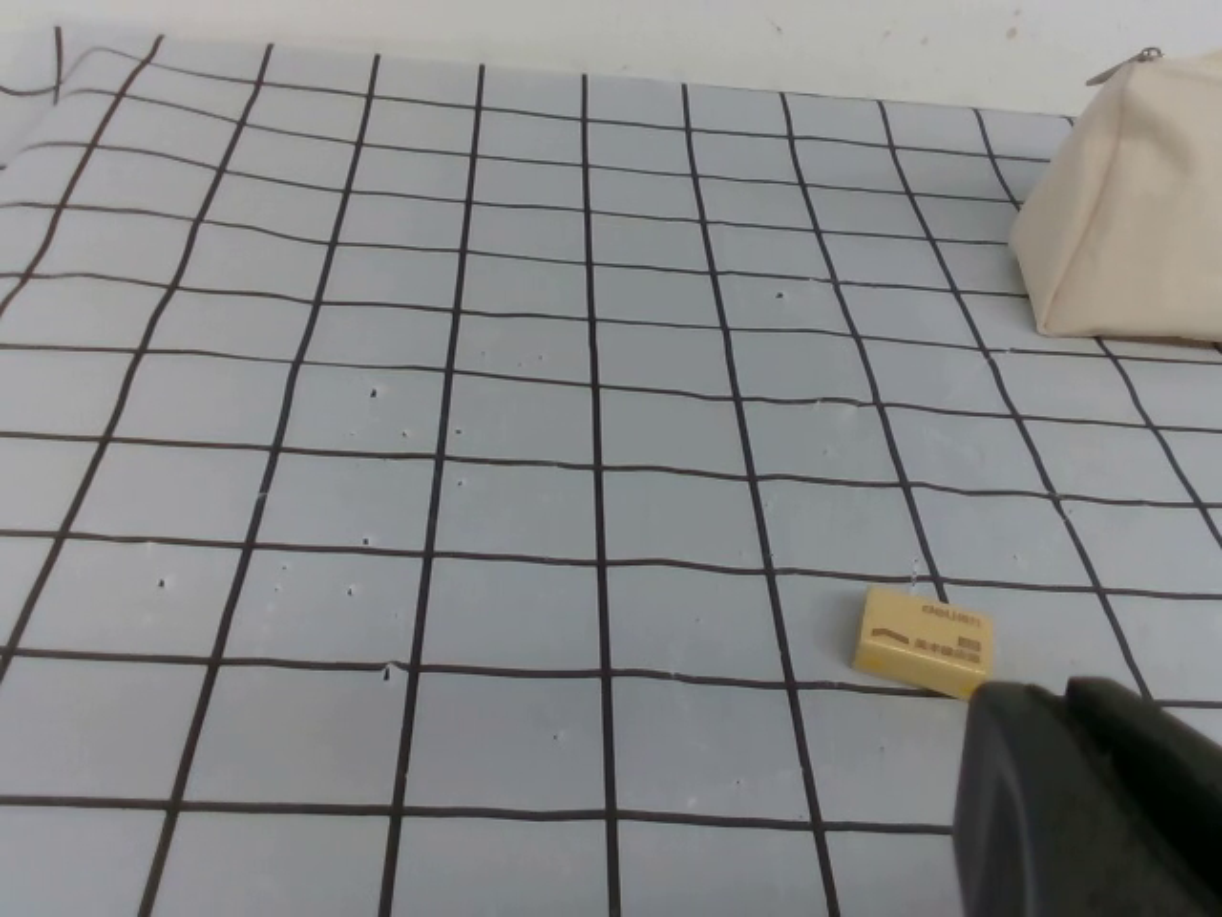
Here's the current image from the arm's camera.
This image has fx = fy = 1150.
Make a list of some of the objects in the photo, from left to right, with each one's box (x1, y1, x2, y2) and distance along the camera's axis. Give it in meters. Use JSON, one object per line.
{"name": "yellow box", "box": [853, 586, 993, 699], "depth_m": 0.293}
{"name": "beige fabric pouch", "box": [1010, 53, 1222, 342], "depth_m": 0.399}

